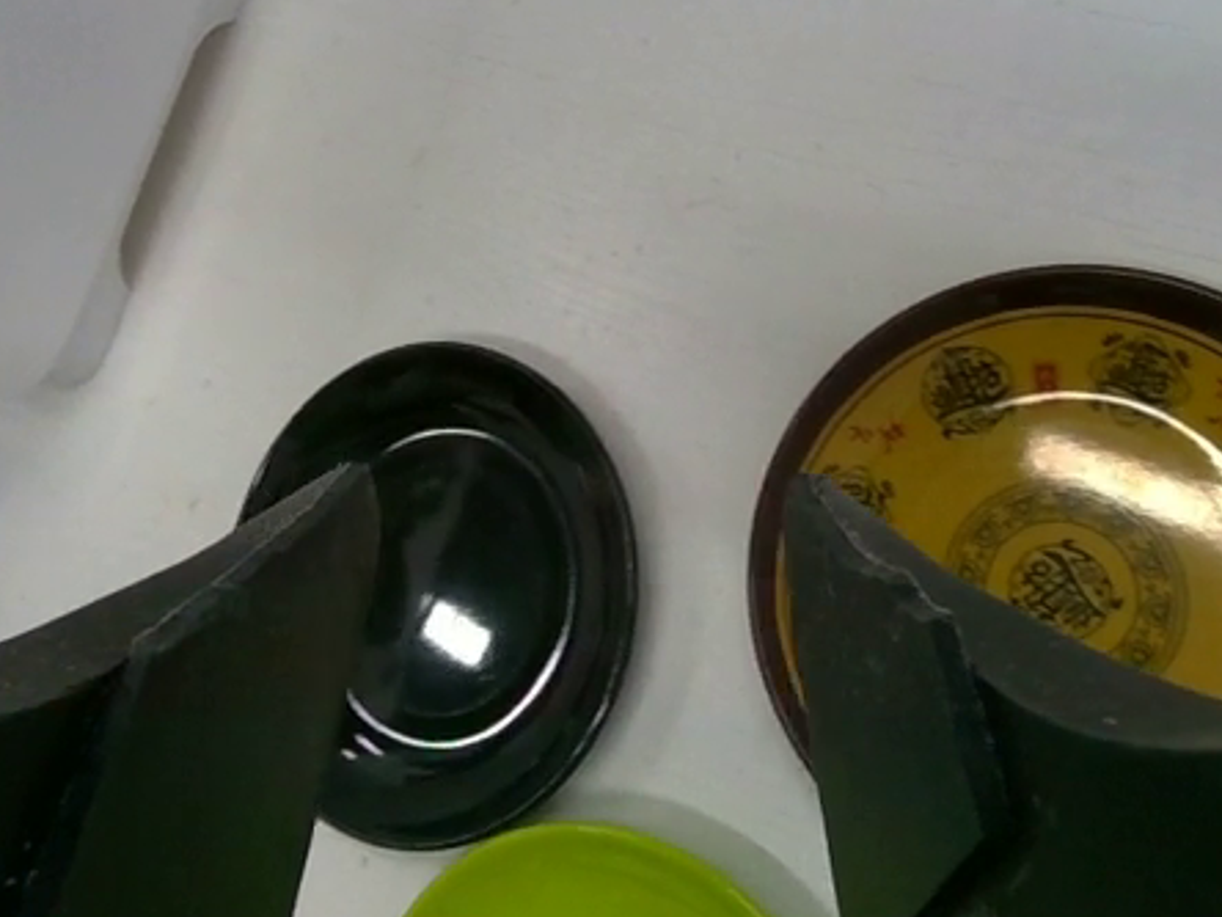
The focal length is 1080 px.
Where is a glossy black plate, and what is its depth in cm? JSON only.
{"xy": [502, 609], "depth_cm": 32.2}
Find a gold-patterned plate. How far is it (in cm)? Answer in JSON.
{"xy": [1107, 444], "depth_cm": 25.8}
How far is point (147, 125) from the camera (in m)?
0.41
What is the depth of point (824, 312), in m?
0.30
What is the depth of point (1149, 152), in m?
0.27
